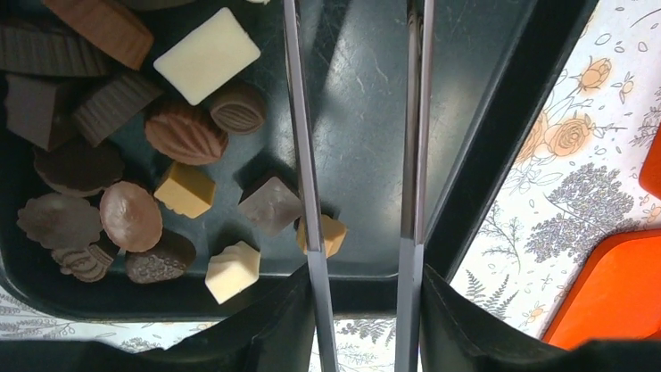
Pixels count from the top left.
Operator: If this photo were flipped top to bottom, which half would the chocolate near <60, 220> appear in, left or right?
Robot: left
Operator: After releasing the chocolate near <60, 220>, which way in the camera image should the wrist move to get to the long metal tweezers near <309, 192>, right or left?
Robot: right
